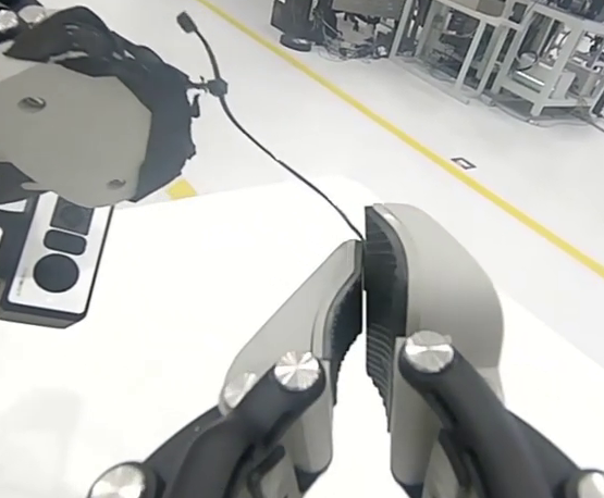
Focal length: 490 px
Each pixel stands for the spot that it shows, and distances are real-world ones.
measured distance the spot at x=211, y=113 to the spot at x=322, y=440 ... 247 cm
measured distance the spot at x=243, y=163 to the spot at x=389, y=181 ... 69 cm
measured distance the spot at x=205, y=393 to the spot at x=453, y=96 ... 374 cm
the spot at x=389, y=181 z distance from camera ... 228 cm
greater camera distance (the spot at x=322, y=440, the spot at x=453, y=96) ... the spot at x=453, y=96
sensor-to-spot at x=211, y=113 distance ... 241 cm
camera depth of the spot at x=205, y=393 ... 39 cm
